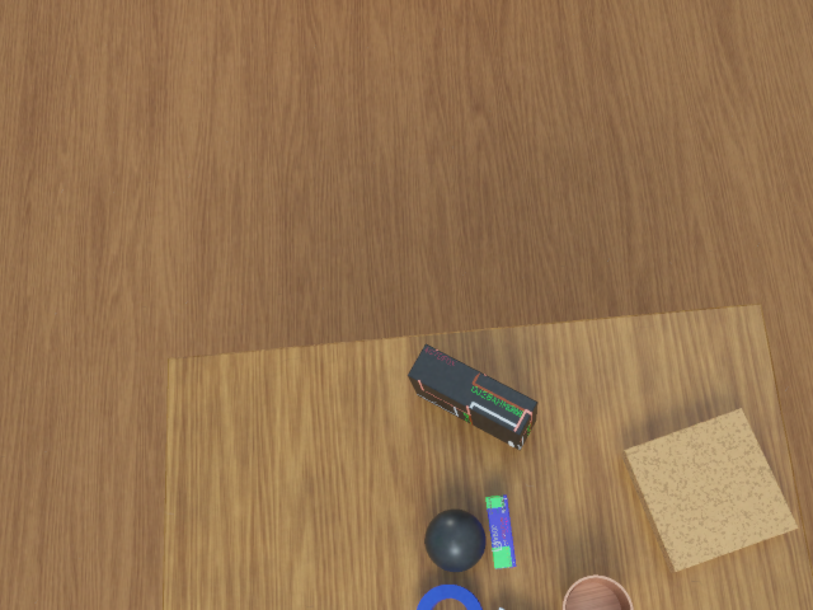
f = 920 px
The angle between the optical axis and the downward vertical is 19°.
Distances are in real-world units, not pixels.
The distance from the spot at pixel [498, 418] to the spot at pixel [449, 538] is 9.8 cm.
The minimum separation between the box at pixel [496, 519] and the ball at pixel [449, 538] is 0.4 cm.
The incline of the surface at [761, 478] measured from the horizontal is 0°.
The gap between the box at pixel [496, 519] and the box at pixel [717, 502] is 9.8 cm.
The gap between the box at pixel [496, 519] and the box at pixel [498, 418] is 4.0 cm.
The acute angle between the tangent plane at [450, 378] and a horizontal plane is 0°.
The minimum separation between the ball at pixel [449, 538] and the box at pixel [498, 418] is 6.5 cm.
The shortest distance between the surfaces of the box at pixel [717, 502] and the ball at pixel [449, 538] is 12.4 cm.
